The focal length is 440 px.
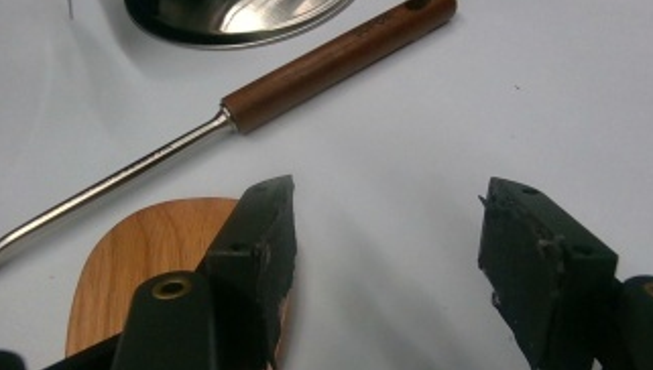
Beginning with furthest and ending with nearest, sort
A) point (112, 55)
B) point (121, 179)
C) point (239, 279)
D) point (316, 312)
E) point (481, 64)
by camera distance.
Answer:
point (112, 55) → point (481, 64) → point (121, 179) → point (316, 312) → point (239, 279)

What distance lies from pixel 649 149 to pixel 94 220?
0.747 feet

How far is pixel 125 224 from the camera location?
0.171m

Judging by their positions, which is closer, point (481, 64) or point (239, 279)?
point (239, 279)

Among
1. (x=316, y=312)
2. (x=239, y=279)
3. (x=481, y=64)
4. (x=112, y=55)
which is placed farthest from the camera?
(x=112, y=55)

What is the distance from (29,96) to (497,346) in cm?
24.5

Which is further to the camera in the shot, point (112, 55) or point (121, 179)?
point (112, 55)

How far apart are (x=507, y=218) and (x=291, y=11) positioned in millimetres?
191

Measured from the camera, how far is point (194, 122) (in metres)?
0.208

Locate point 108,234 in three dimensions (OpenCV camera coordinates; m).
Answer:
(-0.081, 0.019, 0.169)

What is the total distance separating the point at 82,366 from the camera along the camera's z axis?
65 millimetres

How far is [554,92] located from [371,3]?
10.8cm

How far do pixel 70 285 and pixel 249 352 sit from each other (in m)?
0.126

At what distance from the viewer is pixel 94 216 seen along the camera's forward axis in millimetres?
185

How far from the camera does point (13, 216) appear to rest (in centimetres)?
19.0

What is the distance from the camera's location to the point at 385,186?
177 millimetres

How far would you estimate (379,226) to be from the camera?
0.168 meters

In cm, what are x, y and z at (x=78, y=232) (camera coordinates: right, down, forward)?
(-10.0, 1.9, 18.1)

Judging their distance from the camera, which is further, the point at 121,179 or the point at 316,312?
the point at 121,179

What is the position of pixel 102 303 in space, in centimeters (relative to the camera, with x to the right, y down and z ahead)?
(-7.7, 4.1, 15.4)

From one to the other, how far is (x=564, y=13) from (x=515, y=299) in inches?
7.74

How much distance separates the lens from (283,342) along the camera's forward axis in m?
0.148

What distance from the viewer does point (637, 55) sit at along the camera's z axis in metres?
0.201
